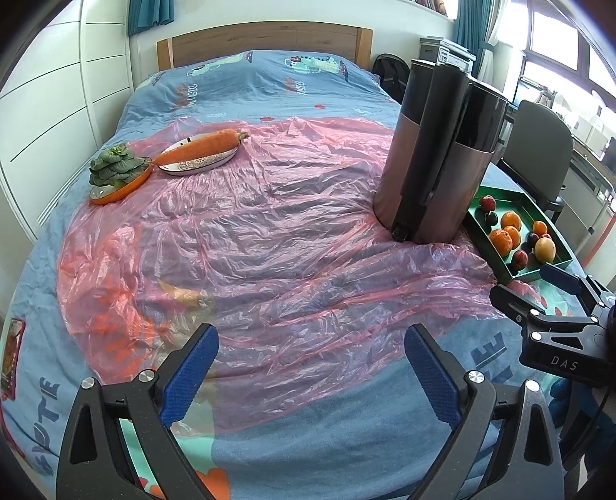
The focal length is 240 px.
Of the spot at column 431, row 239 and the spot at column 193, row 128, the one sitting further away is the spot at column 193, row 128.
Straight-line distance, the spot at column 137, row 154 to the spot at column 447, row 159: 66 cm.
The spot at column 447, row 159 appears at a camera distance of 21 cm.
